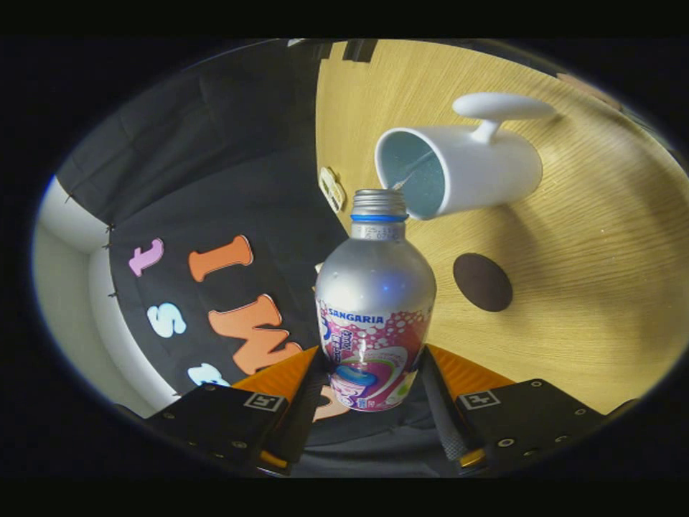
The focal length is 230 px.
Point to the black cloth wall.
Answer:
(237, 143)

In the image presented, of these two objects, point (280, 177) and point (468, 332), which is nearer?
point (468, 332)

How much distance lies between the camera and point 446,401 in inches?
2.77

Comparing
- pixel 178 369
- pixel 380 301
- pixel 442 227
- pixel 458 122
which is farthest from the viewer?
pixel 178 369

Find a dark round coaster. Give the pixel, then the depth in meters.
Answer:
(483,281), 0.199 meters

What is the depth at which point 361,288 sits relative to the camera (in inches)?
3.71

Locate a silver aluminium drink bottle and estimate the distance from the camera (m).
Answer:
(373, 301), 0.093 m

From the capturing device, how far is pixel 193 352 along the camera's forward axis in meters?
0.629

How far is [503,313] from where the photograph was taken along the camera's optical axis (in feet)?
0.610

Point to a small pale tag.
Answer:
[332, 188]

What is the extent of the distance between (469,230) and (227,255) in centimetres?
67.7

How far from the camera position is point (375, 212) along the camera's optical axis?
0.325 ft

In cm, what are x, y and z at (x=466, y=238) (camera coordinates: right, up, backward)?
(11.3, 2.2, -19.9)

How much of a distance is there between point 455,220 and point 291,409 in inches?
8.31

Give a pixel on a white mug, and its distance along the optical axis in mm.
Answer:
(468, 168), 90 mm

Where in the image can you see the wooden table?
[619,287]

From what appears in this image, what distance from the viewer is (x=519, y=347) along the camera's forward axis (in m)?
0.175

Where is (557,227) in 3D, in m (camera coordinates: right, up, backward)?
(0.136, 0.025, -0.104)

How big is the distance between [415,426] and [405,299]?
97.9 centimetres

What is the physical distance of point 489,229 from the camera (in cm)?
16.7

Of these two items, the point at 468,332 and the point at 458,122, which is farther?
the point at 468,332

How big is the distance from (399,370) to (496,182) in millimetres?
123

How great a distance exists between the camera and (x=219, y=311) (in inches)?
25.82
